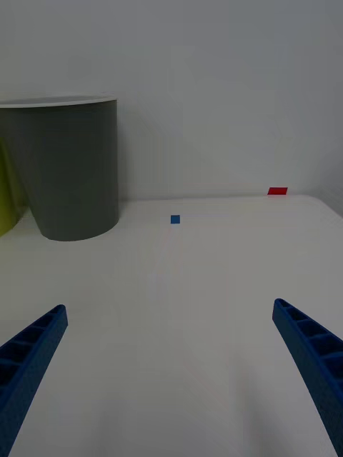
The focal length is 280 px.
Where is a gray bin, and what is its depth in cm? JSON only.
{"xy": [67, 171], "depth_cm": 43.8}
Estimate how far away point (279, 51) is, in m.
0.524
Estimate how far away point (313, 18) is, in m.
0.500
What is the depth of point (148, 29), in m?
0.498
